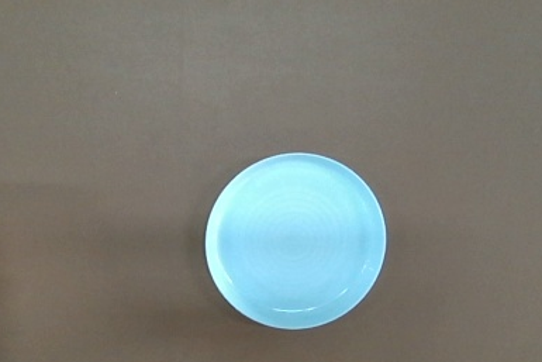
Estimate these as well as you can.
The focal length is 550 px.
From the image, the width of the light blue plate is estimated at 185 mm.
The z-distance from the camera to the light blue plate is 573 mm.
